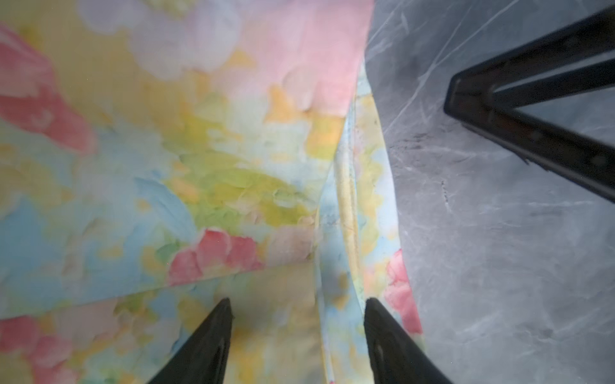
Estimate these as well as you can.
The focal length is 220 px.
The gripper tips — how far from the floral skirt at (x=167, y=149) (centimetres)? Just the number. 8.8
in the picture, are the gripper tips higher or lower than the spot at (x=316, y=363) higher
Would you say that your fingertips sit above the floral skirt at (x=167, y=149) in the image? no
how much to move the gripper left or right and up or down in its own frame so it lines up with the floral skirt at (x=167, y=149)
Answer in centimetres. left: 5.8 and up: 5.9
